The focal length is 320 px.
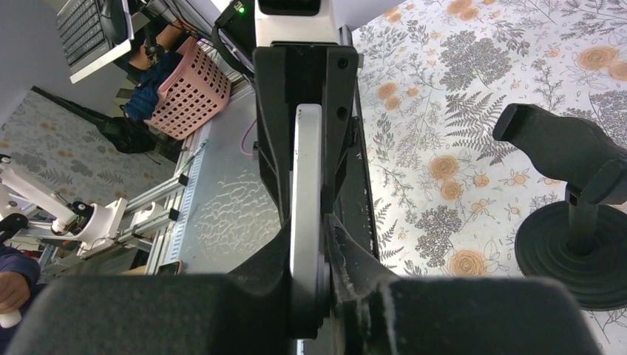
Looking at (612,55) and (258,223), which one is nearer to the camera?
(612,55)

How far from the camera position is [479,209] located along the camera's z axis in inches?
15.96

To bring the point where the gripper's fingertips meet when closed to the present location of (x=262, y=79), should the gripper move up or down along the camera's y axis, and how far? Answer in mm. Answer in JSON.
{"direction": "up", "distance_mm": 86}

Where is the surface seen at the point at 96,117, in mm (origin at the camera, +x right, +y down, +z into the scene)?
(-1425, -409, 2049)

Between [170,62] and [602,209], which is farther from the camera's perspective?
[170,62]

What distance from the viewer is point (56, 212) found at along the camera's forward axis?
2.730 feet

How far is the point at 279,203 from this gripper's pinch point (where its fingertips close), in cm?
8.1

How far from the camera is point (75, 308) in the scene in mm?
32

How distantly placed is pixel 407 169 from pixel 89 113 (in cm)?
226.0

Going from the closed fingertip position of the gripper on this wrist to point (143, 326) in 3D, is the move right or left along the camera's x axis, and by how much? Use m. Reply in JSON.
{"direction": "left", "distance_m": 0.016}

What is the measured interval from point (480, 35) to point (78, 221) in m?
1.074

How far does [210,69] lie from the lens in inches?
36.46

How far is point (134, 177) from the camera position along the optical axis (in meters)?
2.158

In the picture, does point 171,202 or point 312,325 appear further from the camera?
point 171,202

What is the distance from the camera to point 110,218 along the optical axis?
0.914 m

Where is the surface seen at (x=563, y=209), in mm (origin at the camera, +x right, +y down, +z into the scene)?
(266, 31, 341)

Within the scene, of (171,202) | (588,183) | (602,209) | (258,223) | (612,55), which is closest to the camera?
(588,183)

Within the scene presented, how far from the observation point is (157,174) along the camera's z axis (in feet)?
7.587

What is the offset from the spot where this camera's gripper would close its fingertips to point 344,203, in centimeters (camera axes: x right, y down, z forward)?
(4.8, 1.8, 38.0)

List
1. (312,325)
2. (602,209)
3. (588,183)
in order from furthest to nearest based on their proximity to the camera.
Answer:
(602,209)
(588,183)
(312,325)

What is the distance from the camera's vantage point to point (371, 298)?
0.137ft

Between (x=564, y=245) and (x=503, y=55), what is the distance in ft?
1.055

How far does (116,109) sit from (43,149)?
0.555 meters

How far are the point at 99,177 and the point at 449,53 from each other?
83.15 inches

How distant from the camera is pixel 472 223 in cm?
40.2

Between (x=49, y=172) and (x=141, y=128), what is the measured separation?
0.622m

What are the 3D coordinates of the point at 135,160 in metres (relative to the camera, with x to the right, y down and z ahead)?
(-1.260, -0.142, 2.214)
